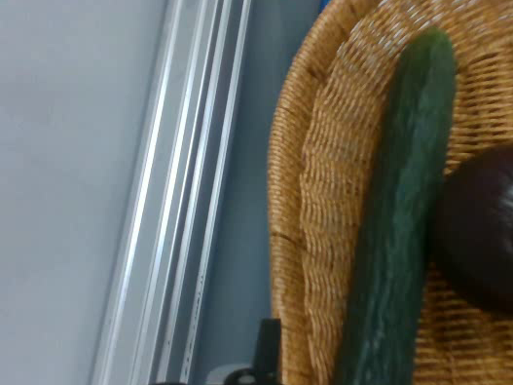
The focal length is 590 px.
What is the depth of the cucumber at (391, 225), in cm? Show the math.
Actual size ≈ 3.3 cm
Endpoints: (362, 221), (426, 231)
Apparent size = √((426 − 362)² + (231 − 221)²) = 65 px
Distance = focal length × actual size ÷ apparent size = 590 × 3.3 ÷ 65 = 30.0 cm
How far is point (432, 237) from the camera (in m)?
0.28
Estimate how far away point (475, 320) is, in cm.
31.3
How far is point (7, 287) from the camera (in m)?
0.42
